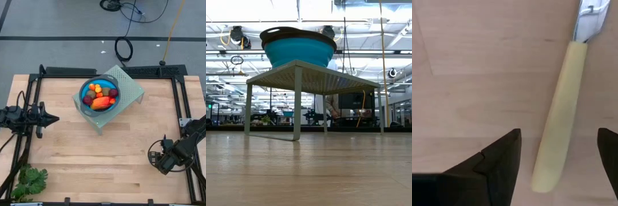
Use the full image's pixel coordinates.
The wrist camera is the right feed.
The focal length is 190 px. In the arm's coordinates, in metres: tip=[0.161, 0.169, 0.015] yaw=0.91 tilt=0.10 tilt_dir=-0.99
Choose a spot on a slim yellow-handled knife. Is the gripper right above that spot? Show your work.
Slim yellow-handled knife: pixel (558, 117)
Spot straight below the gripper: (557, 117)
Offset right in the picture: about 0.001 m
Offset up in the picture: about 0.001 m
Picture right, in the arm's axes = (cos(yaw), sin(yaw)) = (cos(0.91), sin(0.91)) = (0.614, 0.790)
Picture up, in the arm's axes = (-sin(yaw), cos(yaw)) = (-0.790, 0.614)
Move = offset right * picture right + offset up * picture up = 0.001 * (0.614, 0.790) + 0.001 * (-0.790, 0.614) = (0.000, 0.001) m
Target = tip + move = (0.161, 0.169) + (0.000, 0.001) = (0.161, 0.170) m
Length of the move = sqrt(0.000^2 + 0.001^2) = 0.001 m
Lined up (within 0.02 m)? 0.001 < 0.02, so yes
